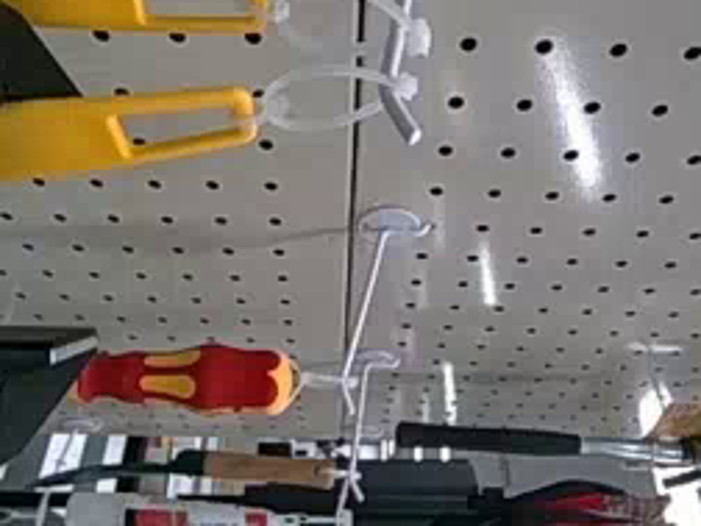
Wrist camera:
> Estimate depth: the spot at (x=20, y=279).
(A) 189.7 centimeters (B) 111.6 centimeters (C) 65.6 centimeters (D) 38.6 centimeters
(D) 38.6 centimeters
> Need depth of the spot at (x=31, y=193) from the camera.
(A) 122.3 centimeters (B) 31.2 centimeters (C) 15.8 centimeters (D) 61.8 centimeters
(B) 31.2 centimeters
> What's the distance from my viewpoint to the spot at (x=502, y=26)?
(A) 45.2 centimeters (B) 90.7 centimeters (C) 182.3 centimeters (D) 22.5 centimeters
(D) 22.5 centimeters
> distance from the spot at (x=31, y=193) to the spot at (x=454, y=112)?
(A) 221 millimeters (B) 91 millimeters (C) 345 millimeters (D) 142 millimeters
(A) 221 millimeters
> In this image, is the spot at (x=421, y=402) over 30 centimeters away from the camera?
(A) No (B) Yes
(B) Yes
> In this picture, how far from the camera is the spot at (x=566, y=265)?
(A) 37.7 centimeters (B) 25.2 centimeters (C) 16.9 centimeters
(A) 37.7 centimeters
